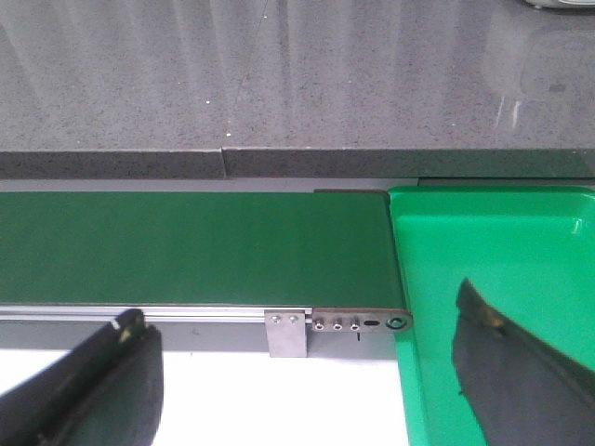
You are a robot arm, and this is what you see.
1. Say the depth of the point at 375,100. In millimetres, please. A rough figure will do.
578
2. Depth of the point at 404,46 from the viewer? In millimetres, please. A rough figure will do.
704
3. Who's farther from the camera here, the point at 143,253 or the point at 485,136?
point at 485,136
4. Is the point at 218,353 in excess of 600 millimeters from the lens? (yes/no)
No.
